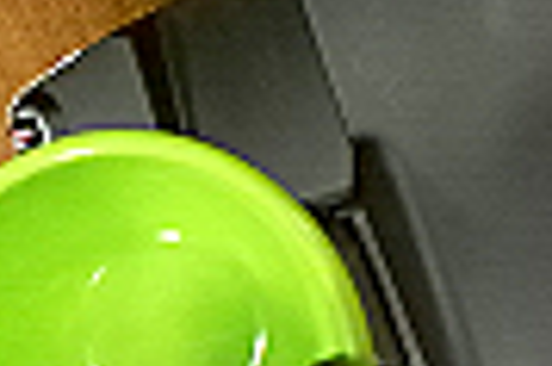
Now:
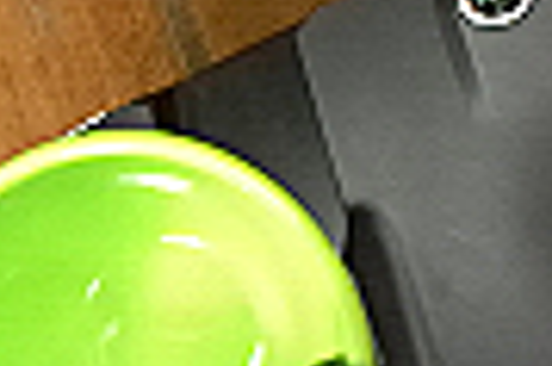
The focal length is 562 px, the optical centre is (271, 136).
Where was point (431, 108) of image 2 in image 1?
[442, 25]
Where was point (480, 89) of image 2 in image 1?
[496, 0]
